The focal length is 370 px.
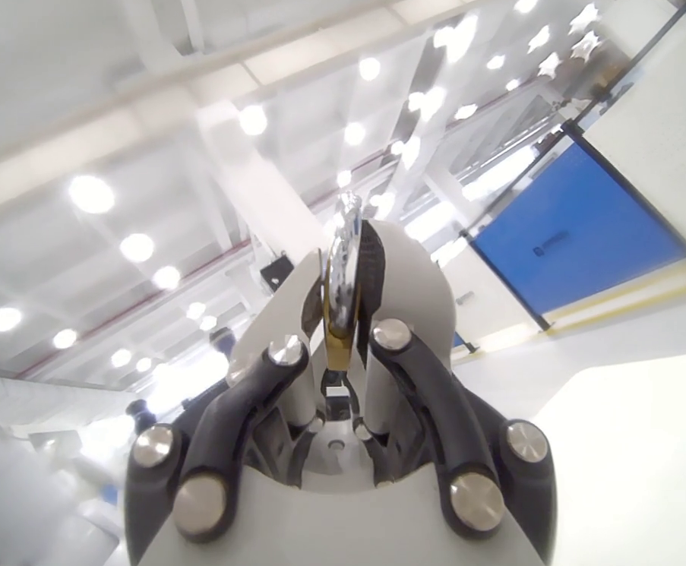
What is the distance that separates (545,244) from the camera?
281.7 centimetres

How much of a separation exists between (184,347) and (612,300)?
6.594 meters

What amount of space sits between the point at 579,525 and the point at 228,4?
12.992 ft

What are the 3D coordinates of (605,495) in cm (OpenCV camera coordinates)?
(27.3, 22.3, 37.3)

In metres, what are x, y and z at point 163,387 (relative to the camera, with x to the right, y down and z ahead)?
(-3.276, 1.904, 6.775)

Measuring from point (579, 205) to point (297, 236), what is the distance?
2.348 m

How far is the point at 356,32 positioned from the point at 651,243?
3316mm

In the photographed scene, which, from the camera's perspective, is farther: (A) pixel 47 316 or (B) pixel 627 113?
(A) pixel 47 316

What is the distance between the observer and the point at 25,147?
2.891 m

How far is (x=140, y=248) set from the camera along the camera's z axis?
181.60 inches

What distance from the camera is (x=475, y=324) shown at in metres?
4.228

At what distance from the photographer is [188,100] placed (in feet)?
10.428

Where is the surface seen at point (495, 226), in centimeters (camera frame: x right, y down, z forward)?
(133.2, -49.1, 314.7)

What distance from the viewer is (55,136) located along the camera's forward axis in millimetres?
2937

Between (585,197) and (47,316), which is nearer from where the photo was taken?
(585,197)

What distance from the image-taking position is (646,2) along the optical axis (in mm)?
4043

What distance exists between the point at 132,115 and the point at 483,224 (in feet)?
10.651

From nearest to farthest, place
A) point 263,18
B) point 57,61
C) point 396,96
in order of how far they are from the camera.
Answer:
point 57,61, point 263,18, point 396,96

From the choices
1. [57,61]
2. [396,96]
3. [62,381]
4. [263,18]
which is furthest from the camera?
[62,381]

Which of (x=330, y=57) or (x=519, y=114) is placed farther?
(x=519, y=114)

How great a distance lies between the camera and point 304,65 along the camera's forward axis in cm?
345.2

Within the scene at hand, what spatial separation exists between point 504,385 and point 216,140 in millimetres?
3401

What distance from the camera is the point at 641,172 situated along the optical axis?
192.9 cm
